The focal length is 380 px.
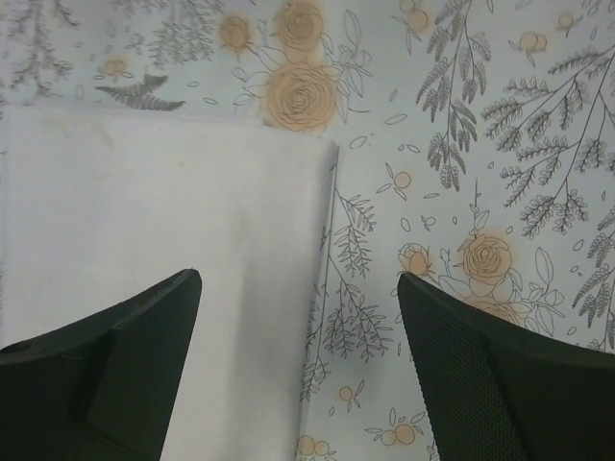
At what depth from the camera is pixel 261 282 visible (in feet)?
0.74

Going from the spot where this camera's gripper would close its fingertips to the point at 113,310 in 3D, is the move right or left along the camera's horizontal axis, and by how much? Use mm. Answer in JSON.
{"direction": "left", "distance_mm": 48}

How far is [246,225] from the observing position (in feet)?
0.72

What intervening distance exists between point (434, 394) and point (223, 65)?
0.21 metres

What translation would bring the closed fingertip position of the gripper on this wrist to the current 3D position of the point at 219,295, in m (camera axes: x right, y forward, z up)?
(-0.046, 0.072, -0.018)

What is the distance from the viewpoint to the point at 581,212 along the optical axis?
0.666 feet

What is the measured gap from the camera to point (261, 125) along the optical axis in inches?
8.90

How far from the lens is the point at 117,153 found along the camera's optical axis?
222 mm

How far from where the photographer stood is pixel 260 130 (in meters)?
0.21

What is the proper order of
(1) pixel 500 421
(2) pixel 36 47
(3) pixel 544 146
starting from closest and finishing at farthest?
(1) pixel 500 421 → (3) pixel 544 146 → (2) pixel 36 47

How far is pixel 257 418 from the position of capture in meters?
0.23

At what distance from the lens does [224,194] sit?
0.22 m

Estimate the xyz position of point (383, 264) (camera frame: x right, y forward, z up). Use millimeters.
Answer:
(49, 220, -18)

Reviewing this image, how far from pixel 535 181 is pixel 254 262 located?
16.4cm

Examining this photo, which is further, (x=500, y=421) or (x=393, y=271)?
(x=393, y=271)

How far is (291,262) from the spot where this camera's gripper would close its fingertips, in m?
0.08

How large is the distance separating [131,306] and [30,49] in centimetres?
24.1

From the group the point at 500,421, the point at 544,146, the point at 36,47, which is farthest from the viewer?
the point at 36,47

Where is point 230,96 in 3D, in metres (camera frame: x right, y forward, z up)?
(-0.042, 0.228, 0.083)

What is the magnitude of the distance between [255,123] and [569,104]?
17.4 cm

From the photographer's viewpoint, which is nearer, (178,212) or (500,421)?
(500,421)

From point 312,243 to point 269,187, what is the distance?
0.04 meters

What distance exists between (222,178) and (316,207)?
5.7 centimetres

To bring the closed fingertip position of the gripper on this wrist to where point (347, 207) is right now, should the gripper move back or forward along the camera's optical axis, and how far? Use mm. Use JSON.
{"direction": "forward", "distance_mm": 72}

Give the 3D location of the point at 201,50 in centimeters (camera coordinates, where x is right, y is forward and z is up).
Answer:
(-6.0, 22.9, 11.2)

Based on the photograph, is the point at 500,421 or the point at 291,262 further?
the point at 291,262

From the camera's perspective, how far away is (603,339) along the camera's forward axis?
20.5cm
